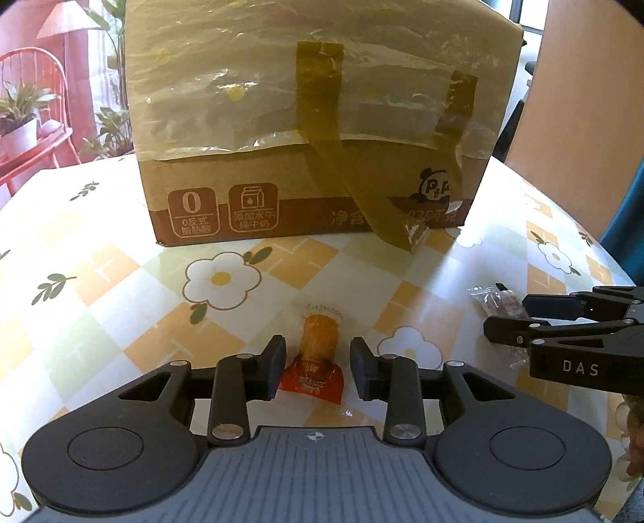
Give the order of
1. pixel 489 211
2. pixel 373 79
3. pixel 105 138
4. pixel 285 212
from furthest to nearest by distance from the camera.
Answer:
pixel 105 138
pixel 489 211
pixel 285 212
pixel 373 79

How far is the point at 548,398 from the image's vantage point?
0.150 metres

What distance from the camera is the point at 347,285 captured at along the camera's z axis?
21.2 cm

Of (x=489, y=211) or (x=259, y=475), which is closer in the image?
(x=259, y=475)

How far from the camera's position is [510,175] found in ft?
1.473

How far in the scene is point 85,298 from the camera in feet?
0.565

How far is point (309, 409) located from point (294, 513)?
0.367 feet

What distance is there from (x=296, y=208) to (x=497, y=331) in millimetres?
170

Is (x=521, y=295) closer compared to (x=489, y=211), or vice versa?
(x=521, y=295)

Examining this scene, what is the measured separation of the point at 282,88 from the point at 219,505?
0.614ft

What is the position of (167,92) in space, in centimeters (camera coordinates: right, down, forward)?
(-8.8, -10.5, 13.5)

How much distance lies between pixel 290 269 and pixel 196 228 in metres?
0.078

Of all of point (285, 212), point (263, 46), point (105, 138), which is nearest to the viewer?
point (263, 46)

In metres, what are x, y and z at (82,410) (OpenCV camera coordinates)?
(-0.062, 0.036, 0.053)

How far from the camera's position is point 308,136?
17.7 cm

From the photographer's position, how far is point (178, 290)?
0.191 meters

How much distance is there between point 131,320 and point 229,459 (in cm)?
15.8

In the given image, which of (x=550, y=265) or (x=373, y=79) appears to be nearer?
(x=373, y=79)

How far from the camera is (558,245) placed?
0.975ft

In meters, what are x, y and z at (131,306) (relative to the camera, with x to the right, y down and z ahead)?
(-0.128, 0.024, 0.176)

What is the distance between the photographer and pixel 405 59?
0.501ft

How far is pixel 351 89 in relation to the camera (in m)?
0.162

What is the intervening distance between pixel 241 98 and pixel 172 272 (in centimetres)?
13.0
